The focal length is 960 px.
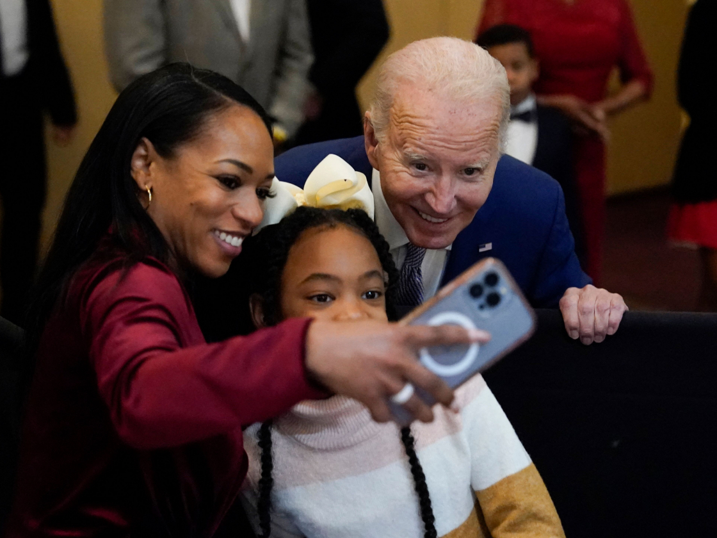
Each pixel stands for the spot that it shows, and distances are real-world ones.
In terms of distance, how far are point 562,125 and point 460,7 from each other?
2.26 metres

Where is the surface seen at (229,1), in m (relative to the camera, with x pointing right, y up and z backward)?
(-0.38, 0.79, -2.83)

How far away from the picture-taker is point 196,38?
2852 mm

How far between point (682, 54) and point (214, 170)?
7.83ft

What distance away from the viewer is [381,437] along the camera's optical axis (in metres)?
1.52

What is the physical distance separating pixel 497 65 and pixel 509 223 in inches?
13.6

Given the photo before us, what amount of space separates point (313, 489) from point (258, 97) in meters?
1.73

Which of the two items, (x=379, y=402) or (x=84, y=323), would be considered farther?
(x=84, y=323)

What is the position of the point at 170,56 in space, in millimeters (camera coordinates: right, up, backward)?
(-571, 647, -2897)

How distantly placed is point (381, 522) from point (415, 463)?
11 centimetres

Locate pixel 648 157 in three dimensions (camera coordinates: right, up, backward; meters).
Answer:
(1.99, 0.77, -6.60)

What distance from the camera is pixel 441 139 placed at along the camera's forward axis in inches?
69.1

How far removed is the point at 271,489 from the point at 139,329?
0.60m

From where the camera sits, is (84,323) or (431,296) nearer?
(84,323)

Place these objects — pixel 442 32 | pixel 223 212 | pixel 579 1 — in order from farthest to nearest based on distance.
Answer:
pixel 442 32
pixel 579 1
pixel 223 212

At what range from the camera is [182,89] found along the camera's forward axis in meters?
1.36

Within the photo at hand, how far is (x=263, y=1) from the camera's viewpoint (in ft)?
9.52

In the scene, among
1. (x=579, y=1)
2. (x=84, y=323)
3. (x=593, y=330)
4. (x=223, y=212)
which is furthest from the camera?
(x=579, y=1)

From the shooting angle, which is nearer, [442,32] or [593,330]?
[593,330]

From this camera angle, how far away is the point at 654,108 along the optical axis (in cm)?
655

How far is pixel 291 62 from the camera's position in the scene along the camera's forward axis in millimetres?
3043

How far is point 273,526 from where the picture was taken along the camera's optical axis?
1575mm

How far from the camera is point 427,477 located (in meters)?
1.50
